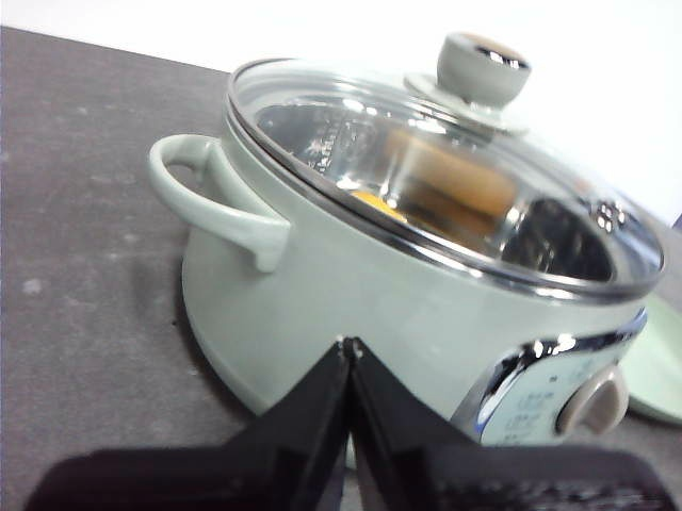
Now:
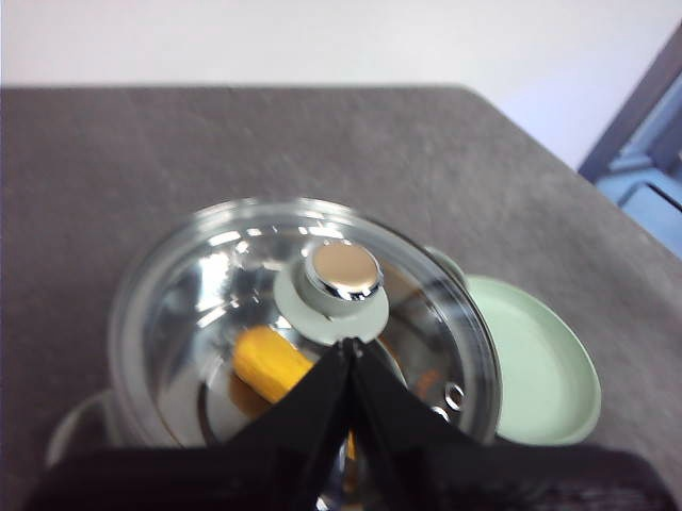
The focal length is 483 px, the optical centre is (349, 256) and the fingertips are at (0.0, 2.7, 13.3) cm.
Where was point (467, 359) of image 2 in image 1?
[619, 259]
